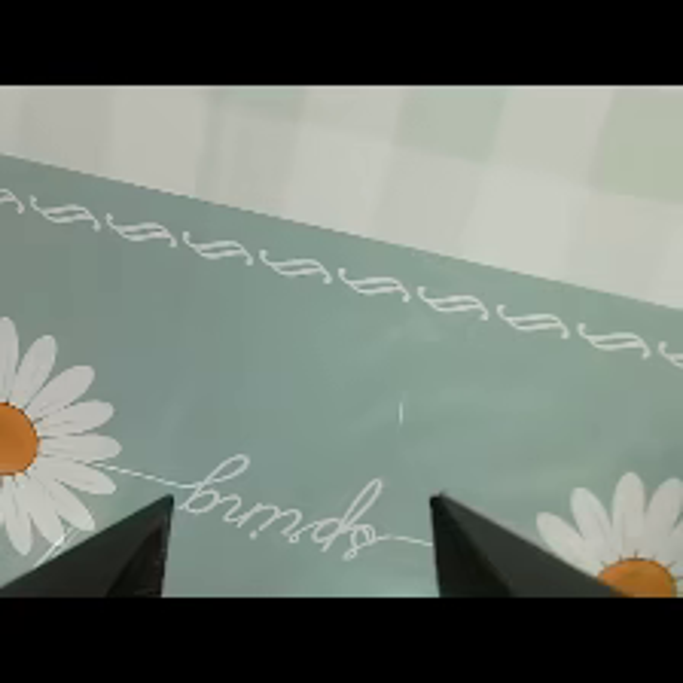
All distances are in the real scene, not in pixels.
Distance of the spot at pixel (599, 282) relative to the spot at pixel (19, 233)?
25.2cm.

Say the depth of the spot at pixel (257, 272).
30.7cm.

depth from camera for the spot at pixel (504, 477)
31.9cm.

The spot at pixel (19, 233) is how far from the camera?
31.2cm.

